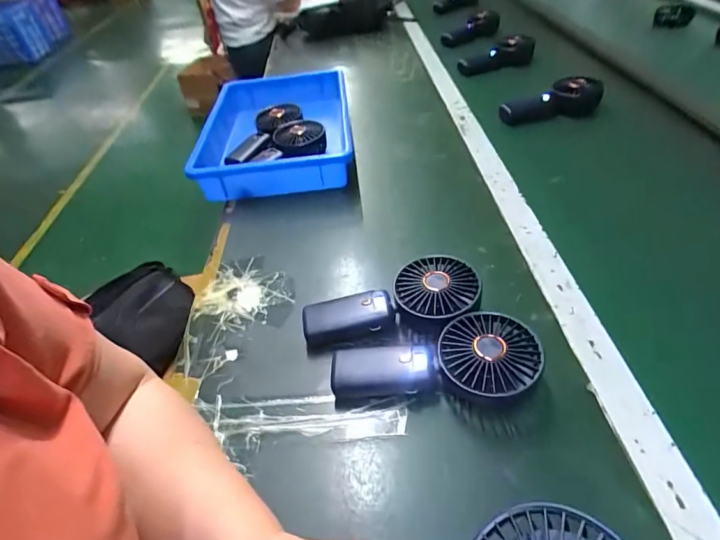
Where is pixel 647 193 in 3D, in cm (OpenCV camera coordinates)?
(67.3, -17.8, 96.9)

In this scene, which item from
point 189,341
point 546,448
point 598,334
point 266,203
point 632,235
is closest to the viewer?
point 546,448

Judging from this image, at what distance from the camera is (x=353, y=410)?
374mm

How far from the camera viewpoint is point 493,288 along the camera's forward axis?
48.4 cm

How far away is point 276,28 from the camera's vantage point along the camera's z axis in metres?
1.567

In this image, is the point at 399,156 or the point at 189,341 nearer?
the point at 189,341

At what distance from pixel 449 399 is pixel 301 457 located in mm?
137

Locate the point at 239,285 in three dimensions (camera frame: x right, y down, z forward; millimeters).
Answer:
(-148, 18, 505)

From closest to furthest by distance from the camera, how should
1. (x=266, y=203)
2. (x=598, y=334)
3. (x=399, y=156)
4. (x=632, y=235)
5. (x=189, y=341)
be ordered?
(x=598, y=334) < (x=189, y=341) < (x=266, y=203) < (x=399, y=156) < (x=632, y=235)

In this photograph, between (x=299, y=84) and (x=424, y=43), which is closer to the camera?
(x=299, y=84)

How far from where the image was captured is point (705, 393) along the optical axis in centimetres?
114.3

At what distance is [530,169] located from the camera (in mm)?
907

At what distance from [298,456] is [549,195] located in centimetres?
86.2

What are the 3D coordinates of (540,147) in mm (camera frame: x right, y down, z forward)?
(371, -251, 850)

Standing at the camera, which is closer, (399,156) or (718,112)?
(399,156)

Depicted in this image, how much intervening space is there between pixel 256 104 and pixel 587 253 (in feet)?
2.915

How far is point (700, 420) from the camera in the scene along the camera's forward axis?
1162mm

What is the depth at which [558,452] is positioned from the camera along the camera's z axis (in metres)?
0.341

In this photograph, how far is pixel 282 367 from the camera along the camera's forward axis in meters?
0.415

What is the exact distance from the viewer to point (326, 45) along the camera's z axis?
1.188 m

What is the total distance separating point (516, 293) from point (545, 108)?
18.67 inches

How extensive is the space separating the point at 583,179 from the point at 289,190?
2.231 feet

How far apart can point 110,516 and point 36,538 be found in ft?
0.109
